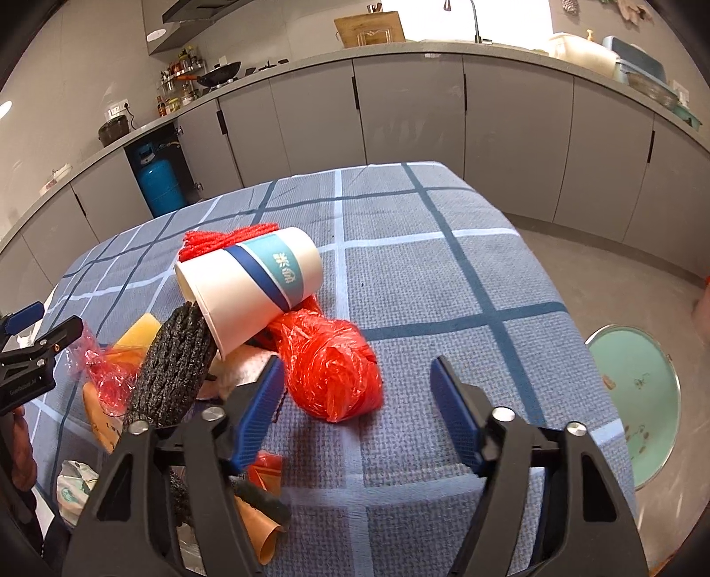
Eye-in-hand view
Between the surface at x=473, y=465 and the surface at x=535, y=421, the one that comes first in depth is the surface at x=473, y=465.
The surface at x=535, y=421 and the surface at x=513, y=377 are 0.032 m apart.
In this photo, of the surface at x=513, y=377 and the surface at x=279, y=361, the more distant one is the surface at x=513, y=377.
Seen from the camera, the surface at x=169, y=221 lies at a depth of 0.404 m.
